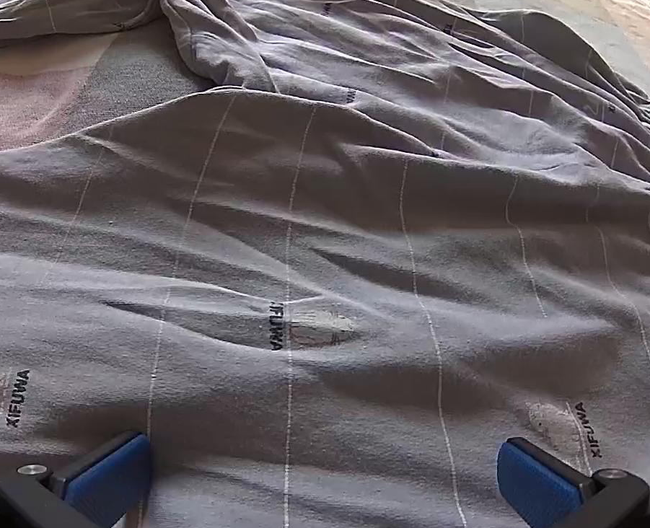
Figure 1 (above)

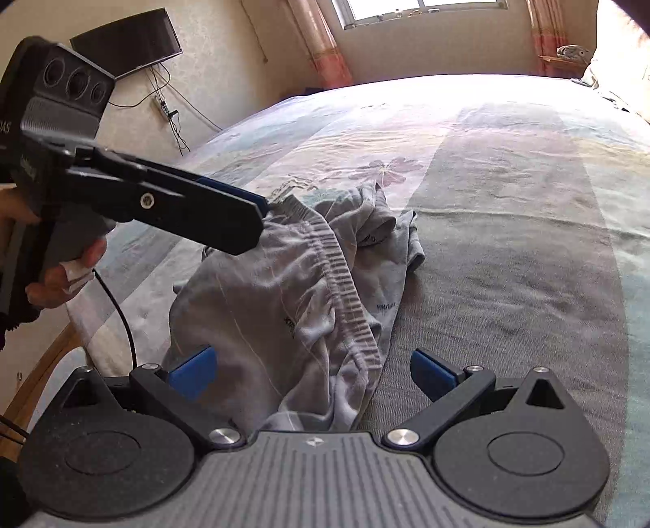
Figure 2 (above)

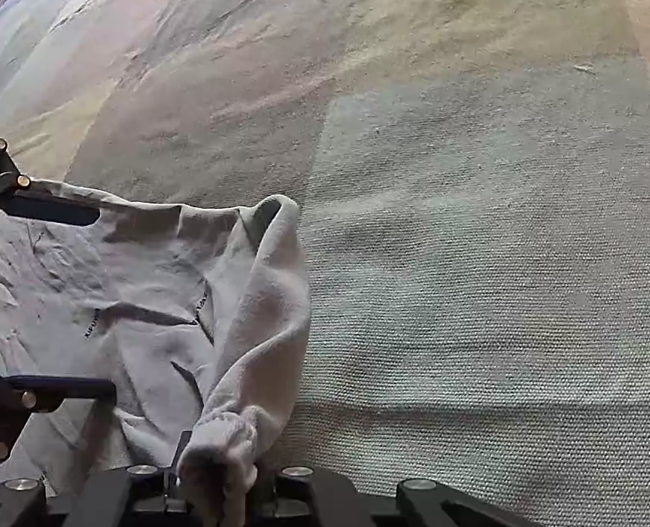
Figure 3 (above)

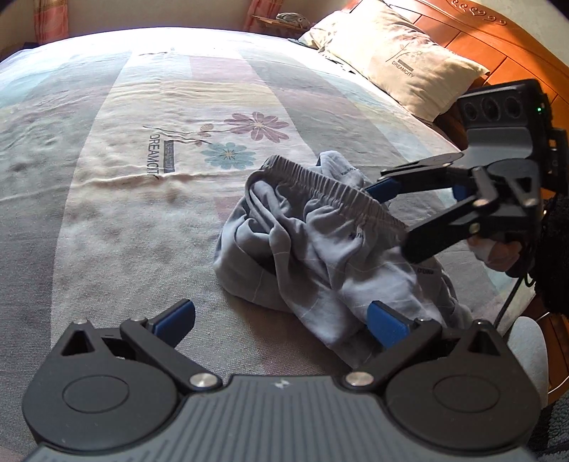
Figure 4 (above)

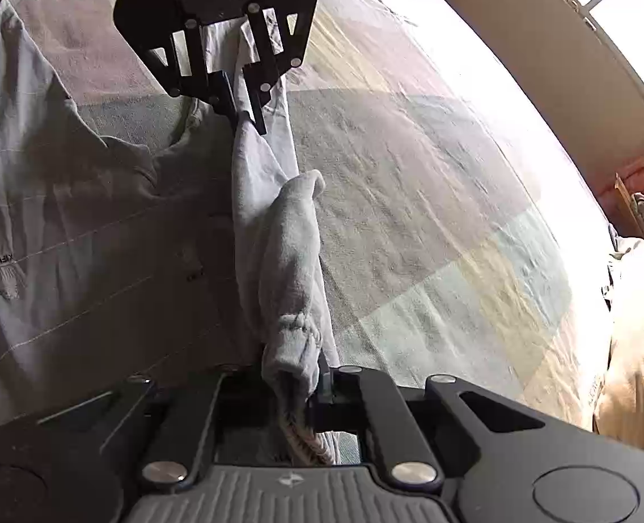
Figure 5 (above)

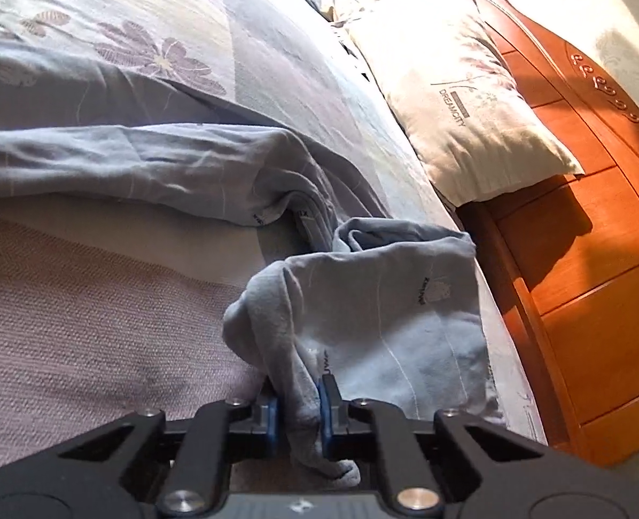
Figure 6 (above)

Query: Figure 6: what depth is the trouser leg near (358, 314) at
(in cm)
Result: 19.5 cm
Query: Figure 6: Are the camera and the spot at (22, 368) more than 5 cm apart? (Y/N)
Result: Y
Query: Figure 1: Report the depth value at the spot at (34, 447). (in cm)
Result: 13.4 cm
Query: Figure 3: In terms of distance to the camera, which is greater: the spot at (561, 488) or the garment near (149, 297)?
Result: the garment near (149, 297)
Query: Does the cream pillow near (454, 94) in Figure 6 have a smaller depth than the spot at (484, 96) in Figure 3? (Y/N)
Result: N
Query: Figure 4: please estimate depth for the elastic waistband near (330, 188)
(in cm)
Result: 21.3 cm
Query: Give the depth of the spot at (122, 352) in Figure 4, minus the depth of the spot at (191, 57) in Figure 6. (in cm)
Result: -20.0 cm
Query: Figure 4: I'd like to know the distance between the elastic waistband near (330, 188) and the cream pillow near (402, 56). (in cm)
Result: 91.8 cm
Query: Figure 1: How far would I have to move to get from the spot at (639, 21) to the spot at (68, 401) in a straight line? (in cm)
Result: 63.2 cm
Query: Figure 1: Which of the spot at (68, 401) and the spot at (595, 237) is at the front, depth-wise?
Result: the spot at (68, 401)
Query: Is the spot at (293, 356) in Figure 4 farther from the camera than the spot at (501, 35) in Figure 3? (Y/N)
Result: N
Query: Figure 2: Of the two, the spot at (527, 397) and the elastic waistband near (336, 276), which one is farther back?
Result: the elastic waistband near (336, 276)
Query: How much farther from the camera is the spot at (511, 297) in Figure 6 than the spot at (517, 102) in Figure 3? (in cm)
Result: 58.2 cm
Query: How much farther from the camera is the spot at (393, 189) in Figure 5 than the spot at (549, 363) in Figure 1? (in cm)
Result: 27.5 cm
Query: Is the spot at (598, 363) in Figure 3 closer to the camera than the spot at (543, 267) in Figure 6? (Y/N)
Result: Y
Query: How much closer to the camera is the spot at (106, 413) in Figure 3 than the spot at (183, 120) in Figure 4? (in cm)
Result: 11.5 cm
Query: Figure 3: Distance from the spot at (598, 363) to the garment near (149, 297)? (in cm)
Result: 21.9 cm
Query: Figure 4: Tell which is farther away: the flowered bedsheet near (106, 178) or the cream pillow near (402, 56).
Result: the cream pillow
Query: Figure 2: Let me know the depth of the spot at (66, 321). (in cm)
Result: 134.6 cm
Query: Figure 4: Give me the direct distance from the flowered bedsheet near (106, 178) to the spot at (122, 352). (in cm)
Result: 25.1 cm
